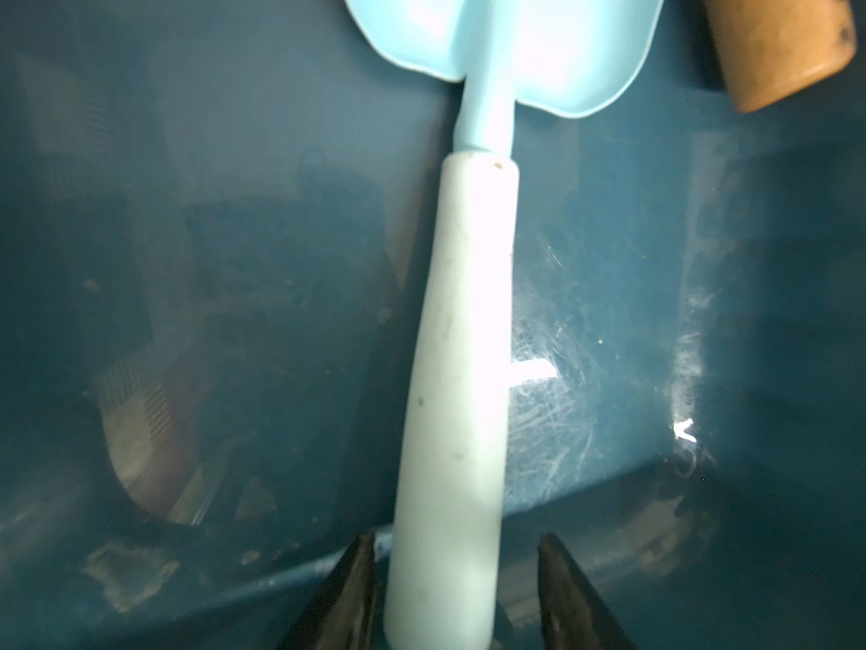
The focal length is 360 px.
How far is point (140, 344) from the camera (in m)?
0.08
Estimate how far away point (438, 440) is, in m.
0.08
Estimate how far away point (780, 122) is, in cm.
10.0
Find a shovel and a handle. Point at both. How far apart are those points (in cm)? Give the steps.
Shovel: pixel (556, 55), depth ≈ 8.9 cm
Handle: pixel (440, 601), depth ≈ 7.4 cm
Gap in the image plane ≈ 11.8 cm
Depth gap = 8.9 - 7.4 = 1.5 cm
Distance = √(gap in the image plane² + depth gap²) = √(11.8² + 1.5²) = 11.9 cm
